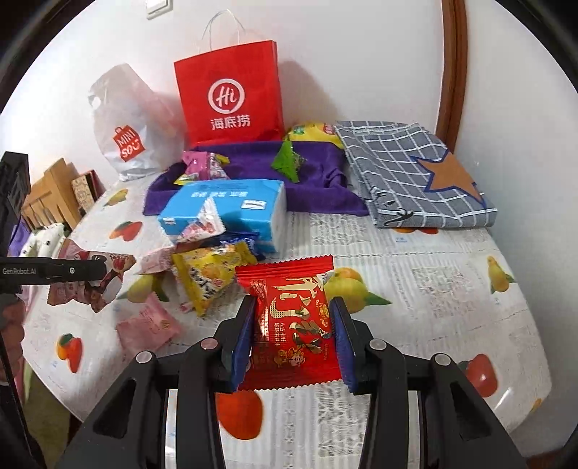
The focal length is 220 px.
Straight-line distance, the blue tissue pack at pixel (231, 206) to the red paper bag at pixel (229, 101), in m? 0.313 m.
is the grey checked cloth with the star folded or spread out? It's folded.
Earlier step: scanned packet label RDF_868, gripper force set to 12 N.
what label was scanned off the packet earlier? RDF_868
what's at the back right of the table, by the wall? A grey checked cloth with a brown star on it.
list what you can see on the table A red paper bag, a white plastic bag, a purple cloth, a grey checked cloth, a blue pack and several shiny snack packets.
